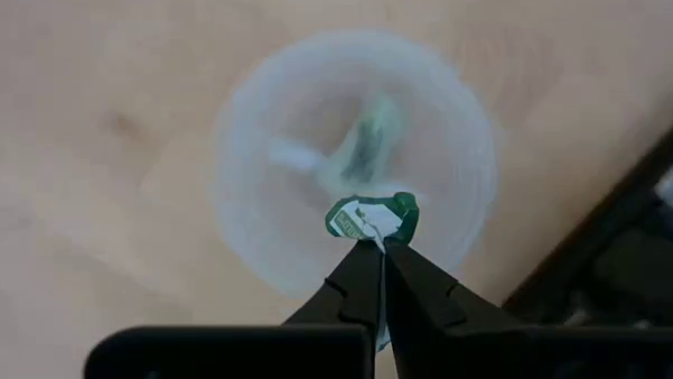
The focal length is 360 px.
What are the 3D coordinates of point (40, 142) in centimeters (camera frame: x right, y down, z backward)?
(-15.3, -2.4, -18.8)

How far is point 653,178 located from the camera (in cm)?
17.4

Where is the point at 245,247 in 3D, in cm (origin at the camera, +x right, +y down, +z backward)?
(-5.0, 3.2, -20.2)

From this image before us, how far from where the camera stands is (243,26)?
171 millimetres

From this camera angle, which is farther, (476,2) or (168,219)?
(168,219)

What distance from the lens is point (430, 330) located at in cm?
6.2

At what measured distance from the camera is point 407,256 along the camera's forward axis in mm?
90

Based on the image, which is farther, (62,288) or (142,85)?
(62,288)

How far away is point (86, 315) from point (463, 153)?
0.236 metres

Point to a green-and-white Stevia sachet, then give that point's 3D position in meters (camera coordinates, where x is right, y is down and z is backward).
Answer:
(373, 219), at (0.011, 0.009, -0.108)

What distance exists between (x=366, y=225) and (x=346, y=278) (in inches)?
1.28

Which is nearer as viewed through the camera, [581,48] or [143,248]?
[581,48]

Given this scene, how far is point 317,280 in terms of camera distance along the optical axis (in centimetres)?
20.7

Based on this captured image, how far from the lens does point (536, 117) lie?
0.179 metres

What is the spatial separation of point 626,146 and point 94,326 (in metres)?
0.315

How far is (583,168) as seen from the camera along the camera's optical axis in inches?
7.33

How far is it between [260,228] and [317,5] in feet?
0.380

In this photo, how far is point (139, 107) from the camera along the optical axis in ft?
0.596
